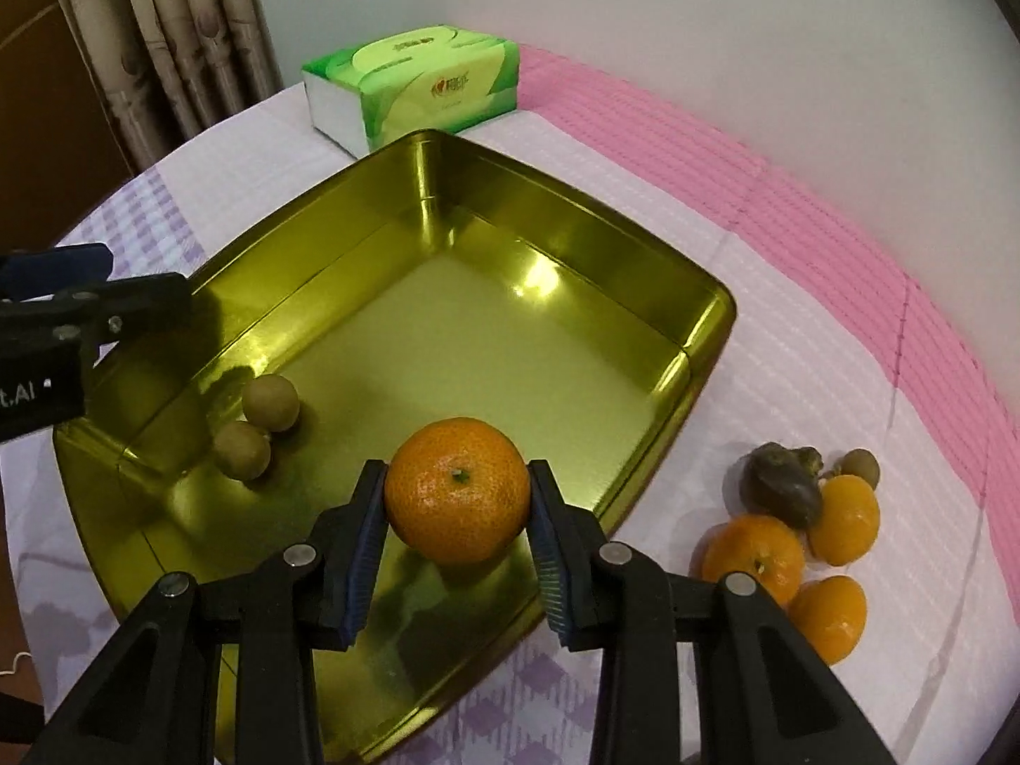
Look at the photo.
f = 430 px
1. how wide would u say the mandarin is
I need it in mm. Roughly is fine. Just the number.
38
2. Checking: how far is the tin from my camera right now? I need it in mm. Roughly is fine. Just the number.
151
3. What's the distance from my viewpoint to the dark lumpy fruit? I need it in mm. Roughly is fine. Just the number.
123
